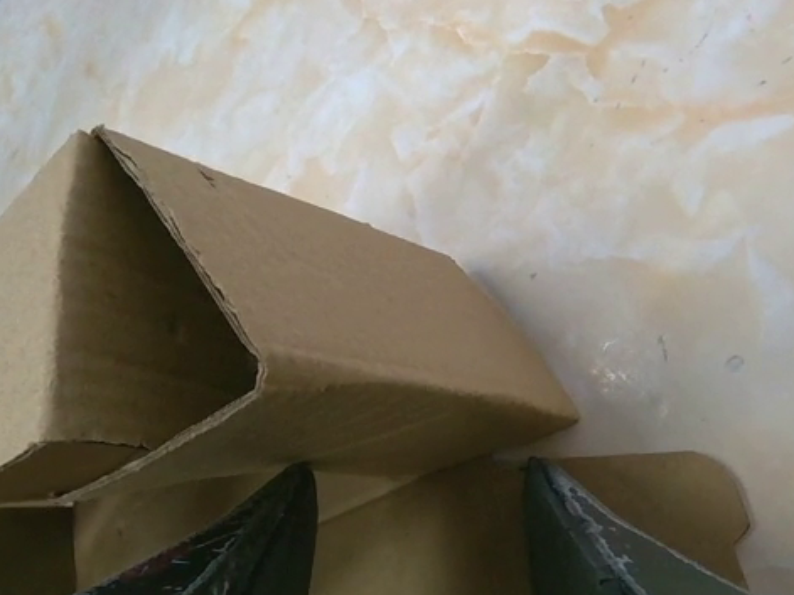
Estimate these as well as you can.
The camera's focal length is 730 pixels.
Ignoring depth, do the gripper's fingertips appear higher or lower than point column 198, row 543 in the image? Higher.
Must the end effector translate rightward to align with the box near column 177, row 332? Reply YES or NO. NO.
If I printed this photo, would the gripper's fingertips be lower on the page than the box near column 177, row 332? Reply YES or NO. YES.
